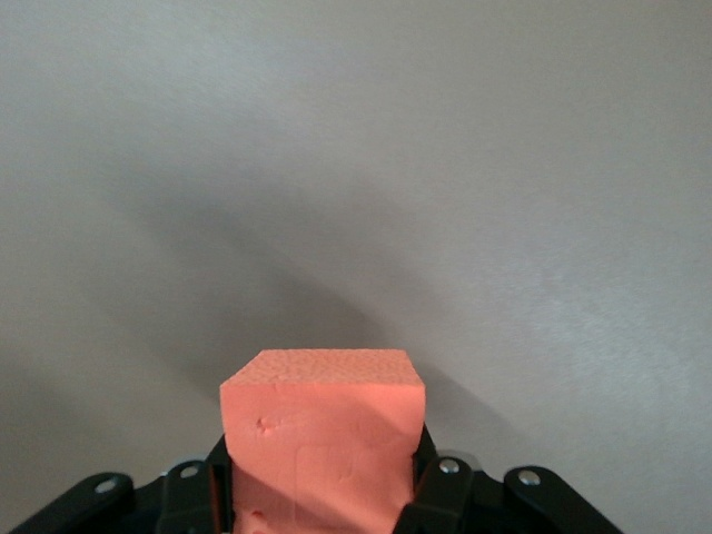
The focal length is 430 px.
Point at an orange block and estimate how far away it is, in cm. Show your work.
Pixel: (323, 425)
Edges: (226, 441), (418, 441)
Span in pixels = 418 - 226 = 192 px
True span: about 5.5 cm
Depth = focal length * true span / span in pixels = 430 * 5.5 / 192 = 12.3 cm
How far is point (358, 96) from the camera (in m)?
0.215
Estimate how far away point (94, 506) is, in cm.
9.7
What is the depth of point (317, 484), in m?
0.119
